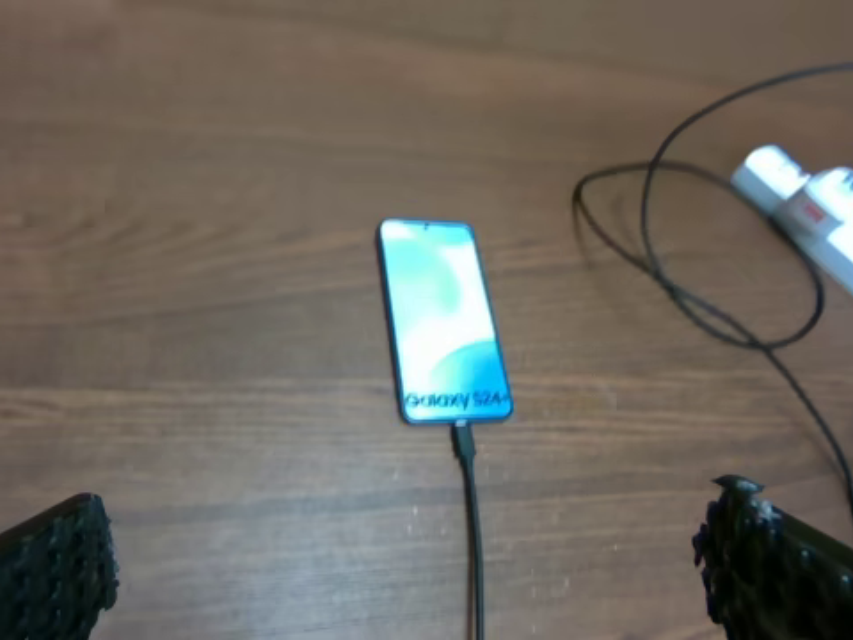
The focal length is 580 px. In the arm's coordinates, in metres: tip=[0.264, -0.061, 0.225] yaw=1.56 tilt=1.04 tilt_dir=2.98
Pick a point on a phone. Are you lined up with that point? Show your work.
Phone: at (454, 390)
Spot straight below the gripper: (266, 629)
Gap right in the image ≈ 0.101 m
Gap up in the image ≈ 0.140 m
Image right, in the arm's axes = (cos(yaw), sin(yaw)) = (cos(1.56), sin(1.56)) = (0.011, 1.000)
Image up, in the arm's axes = (-sin(yaw), cos(yaw)) = (-1.000, 0.011)
Move = gap right * image right + gap up * image up = 0.101 * (0.011, 1.000) + 0.140 * (-1.000, 0.011) = (-0.139, 0.103) m
Target = tip + move = (0.264, -0.061) + (-0.139, 0.103) = (0.125, 0.042) m
Length of the move = sqrt((-0.139)^2 + 0.103^2) = 0.173 m
Lined up (within 0.02 m)? 0.173 >= 0.02, so no
